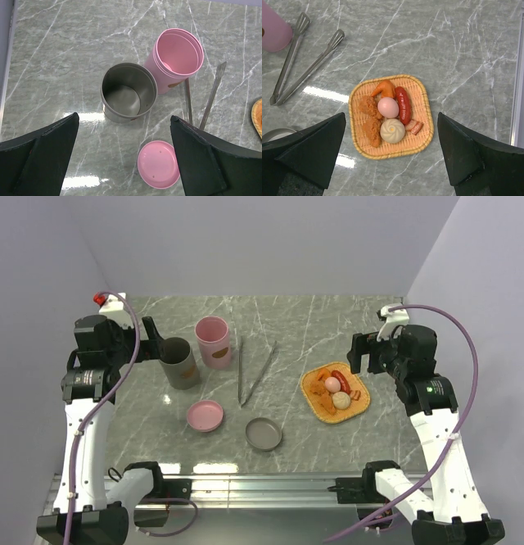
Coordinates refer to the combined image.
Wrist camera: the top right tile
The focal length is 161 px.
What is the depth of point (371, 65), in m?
0.451
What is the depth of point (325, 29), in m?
0.478
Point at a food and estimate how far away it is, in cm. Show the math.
Pixel: (387, 108)
Edges: (377, 107), (398, 107)
Size in the image = 398 - 377 = 21 px
Actual size ≈ 5.1 cm
Depth = focal length · actual size / size in the image = 161 · 5.1 / 21 = 39.1 cm
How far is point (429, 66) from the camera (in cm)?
44.7
